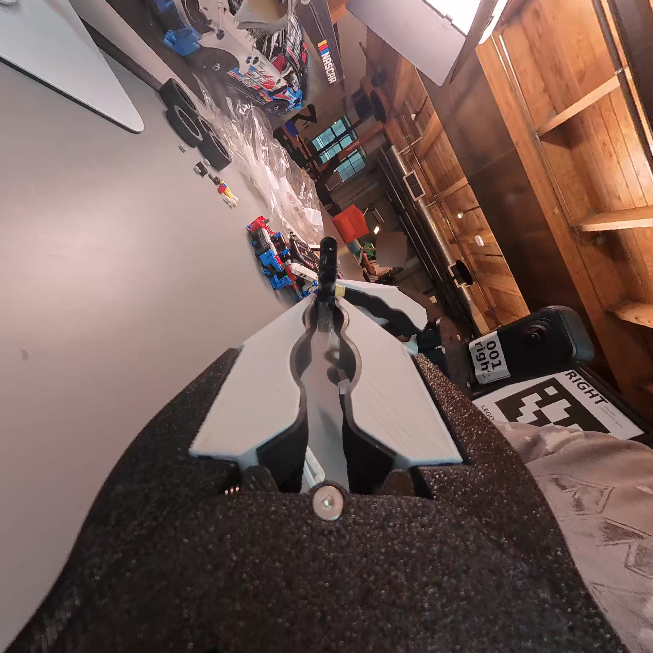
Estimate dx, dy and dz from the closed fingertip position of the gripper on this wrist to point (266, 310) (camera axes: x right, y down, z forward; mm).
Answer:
(-67, -3, 153)

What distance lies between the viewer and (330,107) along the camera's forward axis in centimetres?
480.1

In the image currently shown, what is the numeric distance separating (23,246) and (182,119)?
0.296 meters

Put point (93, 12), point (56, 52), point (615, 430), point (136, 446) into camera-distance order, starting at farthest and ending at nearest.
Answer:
point (615, 430), point (93, 12), point (56, 52), point (136, 446)

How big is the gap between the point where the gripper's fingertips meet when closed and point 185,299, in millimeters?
110

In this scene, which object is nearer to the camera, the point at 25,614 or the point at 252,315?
the point at 25,614

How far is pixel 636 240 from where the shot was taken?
2.987m

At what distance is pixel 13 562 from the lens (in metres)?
0.077

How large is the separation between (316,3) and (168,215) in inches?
18.93

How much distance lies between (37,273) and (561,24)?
443.1 cm

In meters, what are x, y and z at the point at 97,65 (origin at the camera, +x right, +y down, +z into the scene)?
(-0.197, -0.225, 0.236)

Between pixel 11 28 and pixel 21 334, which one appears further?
pixel 11 28

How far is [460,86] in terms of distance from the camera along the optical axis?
11.389 ft

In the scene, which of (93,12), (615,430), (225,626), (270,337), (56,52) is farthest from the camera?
(615,430)

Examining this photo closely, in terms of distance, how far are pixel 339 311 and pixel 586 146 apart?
4537 mm

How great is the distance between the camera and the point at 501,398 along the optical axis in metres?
0.717

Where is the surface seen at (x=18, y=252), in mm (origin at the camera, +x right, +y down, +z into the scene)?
(-130, -31, 116)

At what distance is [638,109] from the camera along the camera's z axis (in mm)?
1995

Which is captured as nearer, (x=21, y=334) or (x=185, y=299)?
(x=21, y=334)

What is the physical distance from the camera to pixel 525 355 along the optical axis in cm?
20.6

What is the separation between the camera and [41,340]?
0.108 metres

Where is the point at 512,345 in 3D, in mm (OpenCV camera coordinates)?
(146, 15, 216)

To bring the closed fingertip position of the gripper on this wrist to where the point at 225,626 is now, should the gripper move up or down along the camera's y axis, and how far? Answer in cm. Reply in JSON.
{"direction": "down", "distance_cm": 5.6}

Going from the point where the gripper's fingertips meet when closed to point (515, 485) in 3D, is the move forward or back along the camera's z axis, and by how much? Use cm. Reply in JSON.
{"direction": "back", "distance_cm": 9.4}

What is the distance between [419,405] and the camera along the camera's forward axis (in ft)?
0.251

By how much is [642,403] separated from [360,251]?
14.130 feet

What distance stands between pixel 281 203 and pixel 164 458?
0.549 meters
